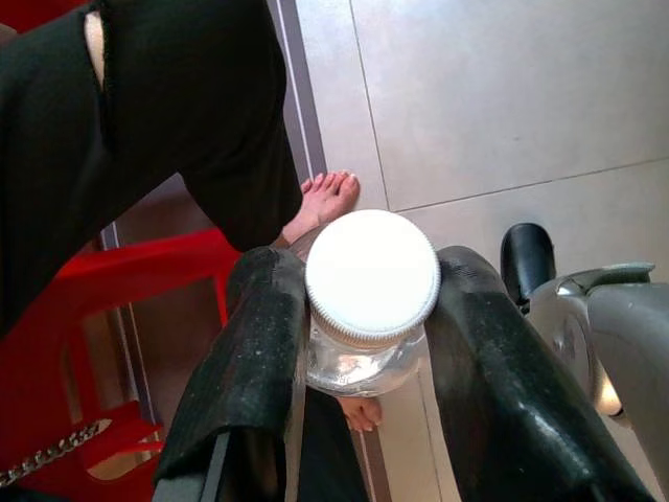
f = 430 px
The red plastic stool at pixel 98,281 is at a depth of 0.41 m.
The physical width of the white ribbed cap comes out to 0.03 m.
